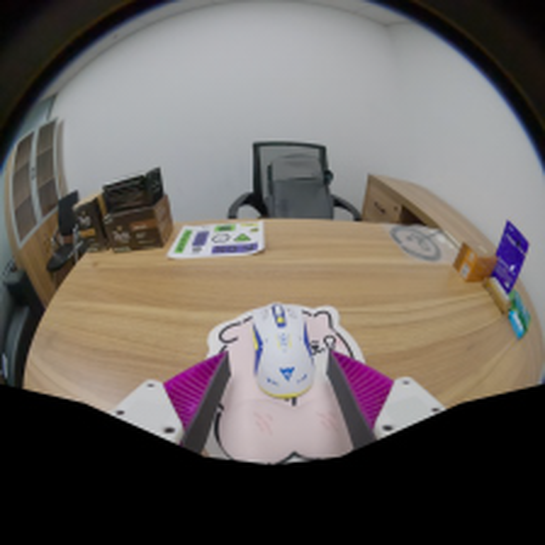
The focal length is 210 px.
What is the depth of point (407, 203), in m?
0.80
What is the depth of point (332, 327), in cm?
27.0
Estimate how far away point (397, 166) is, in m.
1.37
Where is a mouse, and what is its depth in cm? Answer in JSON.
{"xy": [285, 361], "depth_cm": 19.7}
